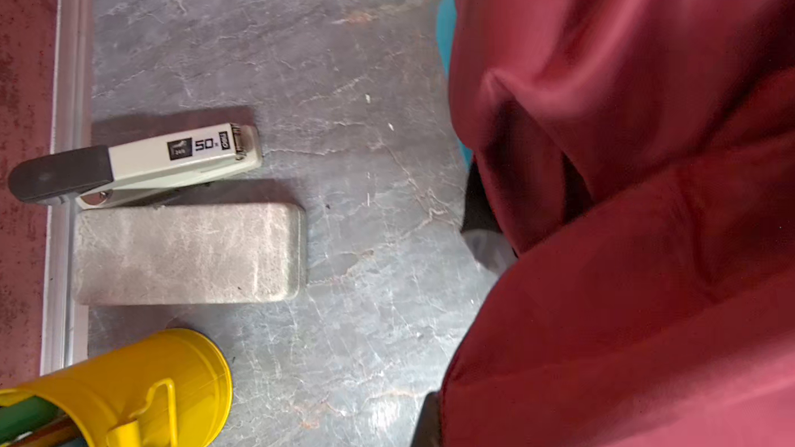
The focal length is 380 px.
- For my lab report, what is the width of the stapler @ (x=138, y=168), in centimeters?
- 3.3 centimeters
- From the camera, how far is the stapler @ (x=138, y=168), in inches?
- 10.4 inches
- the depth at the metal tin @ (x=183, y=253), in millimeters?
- 272 millimeters
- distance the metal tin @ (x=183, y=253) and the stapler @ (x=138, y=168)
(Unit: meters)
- 0.063 meters
